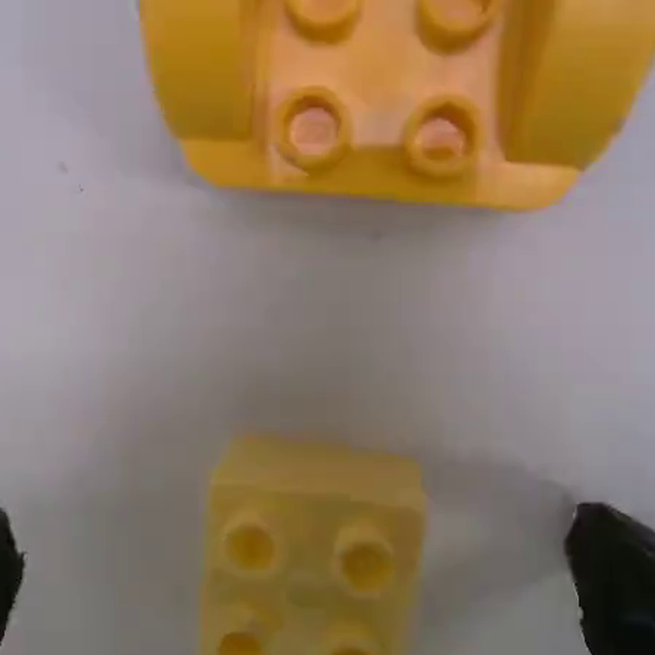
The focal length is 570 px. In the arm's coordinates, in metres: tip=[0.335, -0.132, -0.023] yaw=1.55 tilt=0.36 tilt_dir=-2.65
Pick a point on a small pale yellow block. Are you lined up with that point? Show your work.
Small pale yellow block: at (309, 561)
Where the gripper would land: (295, 538)
Error right in the image ~ 0.004 m
Error up in the image ~ 0.004 m
Image right, in the arm's axes = (cos(yaw), sin(yaw)) = (cos(1.55), sin(1.55)) = (0.021, 1.000)
Image up, in the arm's axes = (-sin(yaw), cos(yaw)) = (-1.000, 0.021)
Move = error right * image right + error up * image up = 0.004 * (0.021, 1.000) + 0.004 * (-1.000, 0.021) = (-0.004, 0.004) m
New position = tip + move = (0.335, -0.132) + (-0.004, 0.004) = (0.331, -0.128) m
Distance to move = sqrt((-0.004)**2 + 0.004**2) = 0.006 m
Lined up (within 0.02 m)? 0.006 < 0.02, so yes
